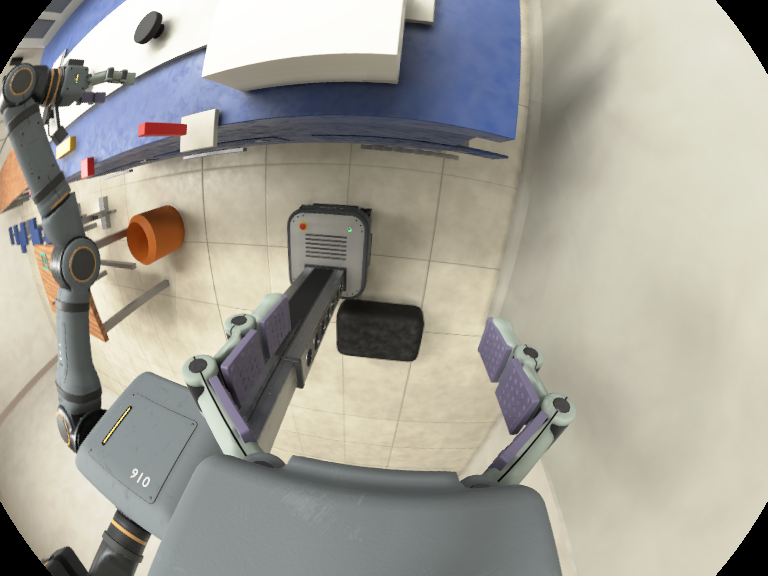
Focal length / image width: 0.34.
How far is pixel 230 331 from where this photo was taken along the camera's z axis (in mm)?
99

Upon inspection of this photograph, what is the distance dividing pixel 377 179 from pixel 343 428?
7.144ft

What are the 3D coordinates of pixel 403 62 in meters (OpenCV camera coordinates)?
(0.034, -0.388, 0.339)

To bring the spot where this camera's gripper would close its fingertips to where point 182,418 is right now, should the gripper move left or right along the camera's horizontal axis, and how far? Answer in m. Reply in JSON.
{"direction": "left", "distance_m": 0.287}

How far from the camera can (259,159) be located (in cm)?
130.0

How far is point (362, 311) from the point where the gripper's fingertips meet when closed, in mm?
1361

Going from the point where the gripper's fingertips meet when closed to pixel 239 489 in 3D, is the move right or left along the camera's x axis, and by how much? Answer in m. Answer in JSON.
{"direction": "left", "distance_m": 0.028}

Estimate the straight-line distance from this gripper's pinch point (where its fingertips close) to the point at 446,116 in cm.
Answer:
40.9

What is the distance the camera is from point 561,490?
563mm

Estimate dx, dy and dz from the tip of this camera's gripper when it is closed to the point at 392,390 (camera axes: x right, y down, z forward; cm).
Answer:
(6.6, 79.6, 185.8)

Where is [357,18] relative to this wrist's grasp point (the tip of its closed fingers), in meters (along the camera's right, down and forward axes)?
(-0.036, -0.371, 0.077)

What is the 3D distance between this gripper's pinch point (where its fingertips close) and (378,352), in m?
1.46

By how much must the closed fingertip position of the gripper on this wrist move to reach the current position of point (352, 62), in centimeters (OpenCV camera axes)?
(-4.5, -33.2, 13.3)

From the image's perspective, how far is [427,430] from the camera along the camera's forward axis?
7.314ft

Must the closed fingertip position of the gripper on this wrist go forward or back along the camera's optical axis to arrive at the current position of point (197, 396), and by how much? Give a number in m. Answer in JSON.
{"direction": "back", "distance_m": 0.065}

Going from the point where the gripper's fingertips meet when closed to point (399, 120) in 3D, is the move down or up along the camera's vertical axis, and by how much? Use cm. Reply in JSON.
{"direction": "up", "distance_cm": 31.7}

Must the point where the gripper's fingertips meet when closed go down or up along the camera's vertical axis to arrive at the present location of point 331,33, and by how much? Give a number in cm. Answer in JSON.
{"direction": "up", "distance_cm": 35.2}

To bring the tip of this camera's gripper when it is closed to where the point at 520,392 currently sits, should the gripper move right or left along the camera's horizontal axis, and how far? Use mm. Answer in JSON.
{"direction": "right", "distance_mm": 52}

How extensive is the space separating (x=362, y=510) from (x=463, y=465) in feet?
11.17

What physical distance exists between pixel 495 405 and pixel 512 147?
202.8cm
